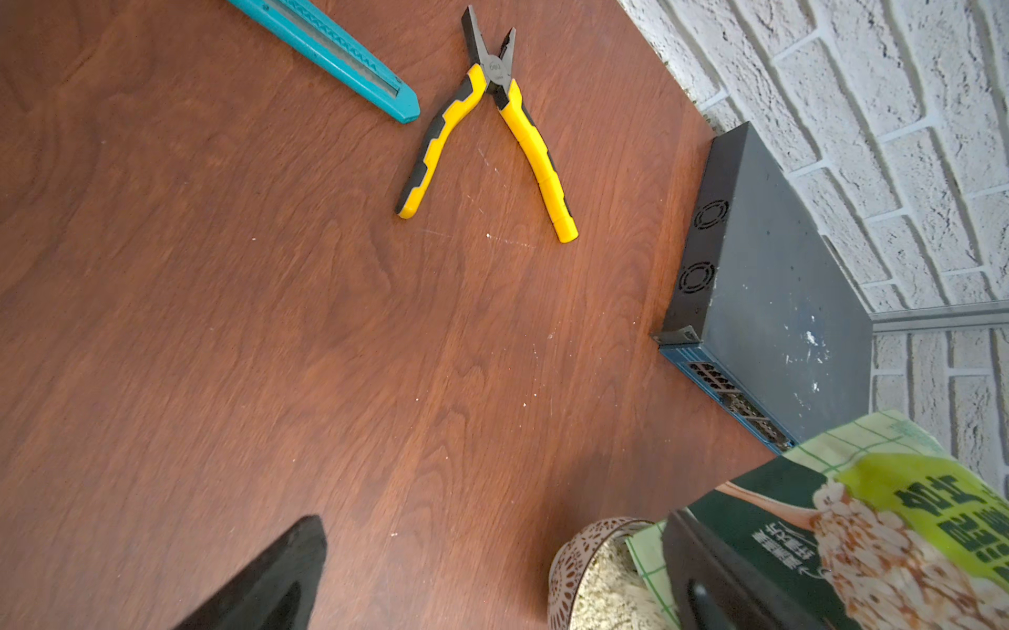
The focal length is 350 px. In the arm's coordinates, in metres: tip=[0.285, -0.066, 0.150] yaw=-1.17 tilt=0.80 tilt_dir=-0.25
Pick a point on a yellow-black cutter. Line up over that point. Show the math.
Yellow-black cutter: pixel (488, 77)
Spot straight below the gripper: (375, 443)
Offset right in the image ~ 0.065 m
Offset up in the image ~ 0.242 m
Image right, in the arm's axes = (cos(yaw), sin(yaw)) = (cos(-1.17), sin(-1.17)) = (0.390, -0.921)
Image up, in the arm's axes = (-sin(yaw), cos(yaw)) = (0.921, 0.390)
Move = offset right * image right + offset up * image up = 0.065 * (0.390, -0.921) + 0.242 * (0.921, 0.390) = (0.248, 0.035) m
New position = tip + move = (0.285, -0.066) + (0.248, 0.035) = (0.533, -0.031) m
Length of the move = sqrt(0.248**2 + 0.035**2) = 0.250 m
Already lined up (within 0.02 m)? 0.250 >= 0.02, so no
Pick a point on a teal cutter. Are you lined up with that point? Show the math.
Teal cutter: pixel (366, 82)
Spot straight below the gripper: (375, 443)
Offset right in the image ~ -0.019 m
Offset up in the image ~ 0.206 m
Image right, in the arm's axes = (cos(yaw), sin(yaw)) = (cos(-1.17), sin(-1.17)) = (0.390, -0.921)
Image up, in the arm's axes = (-sin(yaw), cos(yaw)) = (0.921, 0.390)
Move = offset right * image right + offset up * image up = -0.019 * (0.390, -0.921) + 0.206 * (0.921, 0.390) = (0.182, 0.098) m
New position = tip + move = (0.285, -0.066) + (0.182, 0.098) = (0.467, 0.032) m
Length of the move = sqrt(0.182**2 + 0.098**2) = 0.207 m
Lined up (within 0.02 m)? 0.207 >= 0.02, so no
